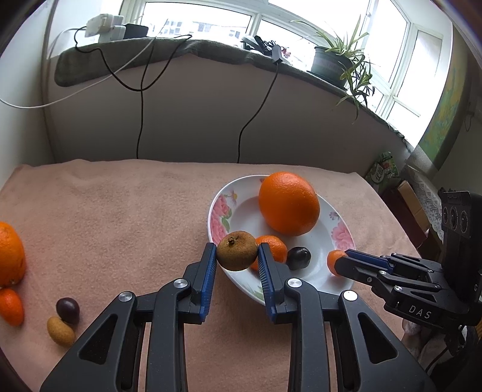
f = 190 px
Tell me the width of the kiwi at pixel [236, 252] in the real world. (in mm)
~25 mm
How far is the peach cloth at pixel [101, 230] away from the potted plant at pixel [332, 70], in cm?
~64.0 cm
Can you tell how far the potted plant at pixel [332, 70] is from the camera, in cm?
~39.2 cm
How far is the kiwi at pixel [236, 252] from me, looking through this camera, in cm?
~10.8 cm
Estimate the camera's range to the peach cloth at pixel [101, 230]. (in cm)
~15.7 cm
